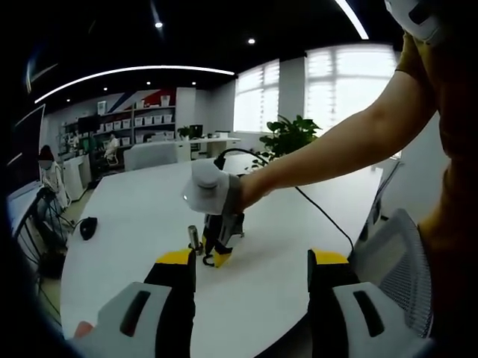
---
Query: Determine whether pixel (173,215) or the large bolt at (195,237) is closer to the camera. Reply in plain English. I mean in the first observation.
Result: Should be the large bolt at (195,237).
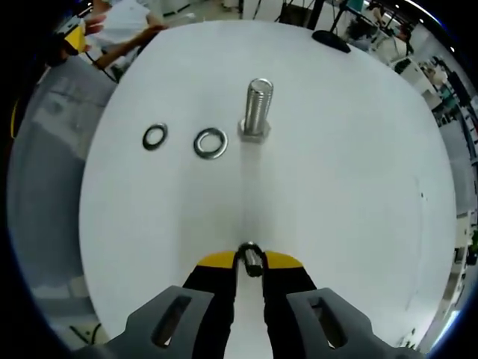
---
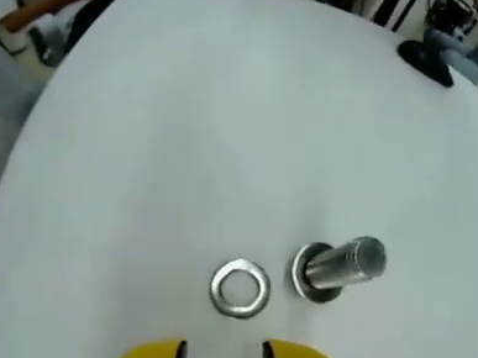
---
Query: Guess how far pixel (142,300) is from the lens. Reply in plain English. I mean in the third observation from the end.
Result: Roughly 4.5 cm from the viewpoint.
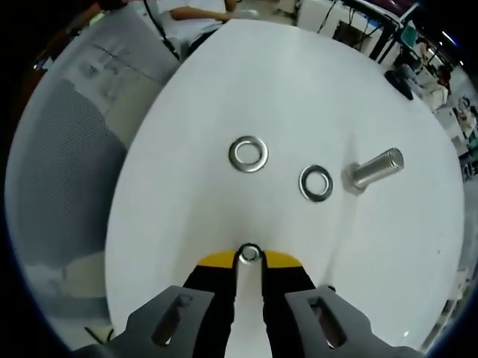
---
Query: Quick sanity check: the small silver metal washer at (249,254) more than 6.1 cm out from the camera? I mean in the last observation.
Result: Yes.
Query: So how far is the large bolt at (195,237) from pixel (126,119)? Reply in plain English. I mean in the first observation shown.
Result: I get 444.3 cm.
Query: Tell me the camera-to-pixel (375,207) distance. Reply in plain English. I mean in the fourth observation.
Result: Somewhere near 13.1 cm.
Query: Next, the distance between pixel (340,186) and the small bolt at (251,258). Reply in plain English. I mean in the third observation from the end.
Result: Around 12.2 cm.
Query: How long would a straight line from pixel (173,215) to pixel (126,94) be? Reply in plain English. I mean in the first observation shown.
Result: Close to 472.3 cm.
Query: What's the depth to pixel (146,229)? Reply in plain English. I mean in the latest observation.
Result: About 12.6 cm from the camera.
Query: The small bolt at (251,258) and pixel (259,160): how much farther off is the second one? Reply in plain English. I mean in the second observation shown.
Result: By about 3.4 cm.
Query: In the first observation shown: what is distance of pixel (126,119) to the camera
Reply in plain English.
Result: 300.1 cm from the camera.
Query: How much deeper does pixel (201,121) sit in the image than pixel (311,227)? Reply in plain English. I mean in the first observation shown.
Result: 414.3 cm farther.
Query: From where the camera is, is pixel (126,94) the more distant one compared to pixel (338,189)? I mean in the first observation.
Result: Yes.
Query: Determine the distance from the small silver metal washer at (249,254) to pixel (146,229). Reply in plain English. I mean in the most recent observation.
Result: Close to 9.9 cm.
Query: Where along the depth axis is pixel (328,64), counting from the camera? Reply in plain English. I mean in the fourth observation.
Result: Maybe 18.8 cm.
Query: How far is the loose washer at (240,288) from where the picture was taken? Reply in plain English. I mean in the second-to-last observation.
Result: I'd estimate 14.2 cm.
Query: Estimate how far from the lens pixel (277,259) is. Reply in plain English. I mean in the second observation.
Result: Pixel (277,259) sits about 9.5 cm away.
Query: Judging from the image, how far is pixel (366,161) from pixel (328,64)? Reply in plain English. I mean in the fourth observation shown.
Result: Roughly 18.5 cm in a straight line.
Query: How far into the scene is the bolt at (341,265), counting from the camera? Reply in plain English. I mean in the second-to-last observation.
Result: I'd estimate 10.4 cm.
